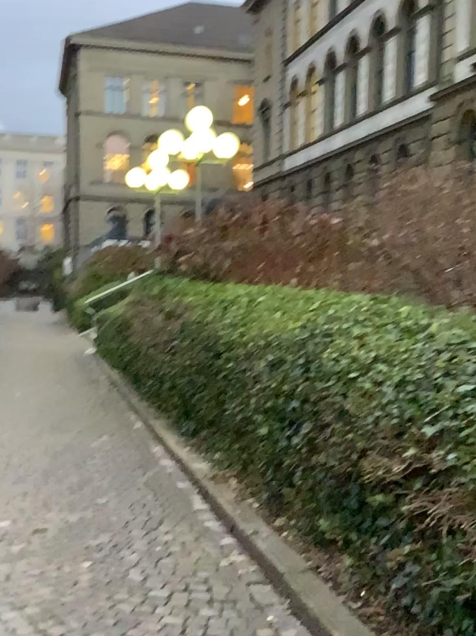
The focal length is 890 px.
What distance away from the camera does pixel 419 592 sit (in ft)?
11.0

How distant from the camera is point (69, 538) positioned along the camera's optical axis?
15.8 feet

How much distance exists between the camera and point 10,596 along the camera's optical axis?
159 inches

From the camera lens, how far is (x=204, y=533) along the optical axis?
488 cm

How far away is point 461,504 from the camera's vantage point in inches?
128

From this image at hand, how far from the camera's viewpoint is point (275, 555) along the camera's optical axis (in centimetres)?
449

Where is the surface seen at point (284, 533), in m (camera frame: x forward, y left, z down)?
(4.70, -0.25, 1.15)

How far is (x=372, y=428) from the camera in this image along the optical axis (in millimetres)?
4165

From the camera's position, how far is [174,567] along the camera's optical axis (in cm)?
439

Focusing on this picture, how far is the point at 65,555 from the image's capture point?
4566mm

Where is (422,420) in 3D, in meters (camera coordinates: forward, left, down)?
(3.62, -0.76, 0.42)
